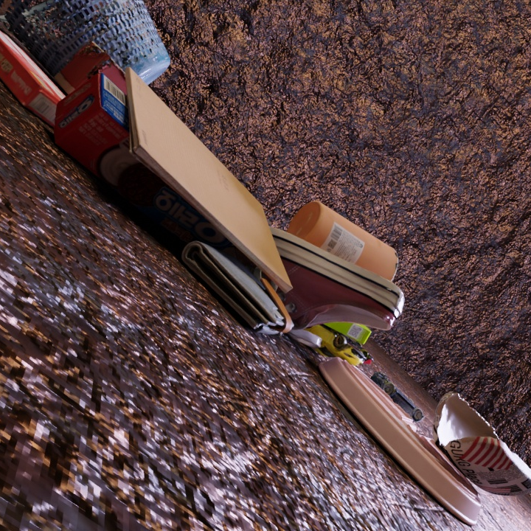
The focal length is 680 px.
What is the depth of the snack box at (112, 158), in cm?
63.6
